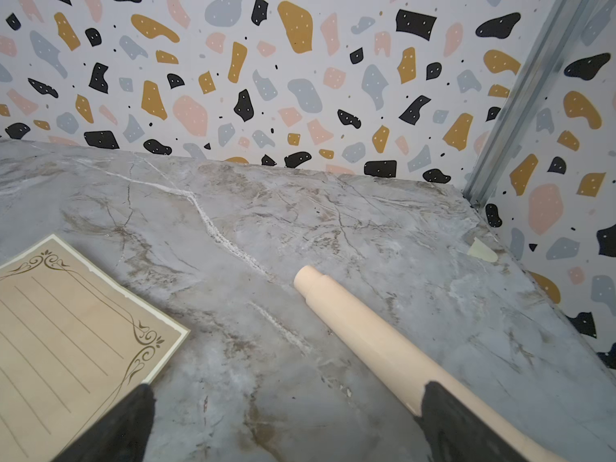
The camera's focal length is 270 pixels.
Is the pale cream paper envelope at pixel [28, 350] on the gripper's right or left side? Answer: left
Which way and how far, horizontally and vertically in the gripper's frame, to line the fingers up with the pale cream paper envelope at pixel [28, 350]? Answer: 19 centimeters to the left / 7 centimeters down
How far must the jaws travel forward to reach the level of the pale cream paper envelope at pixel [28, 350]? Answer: 8 centimeters
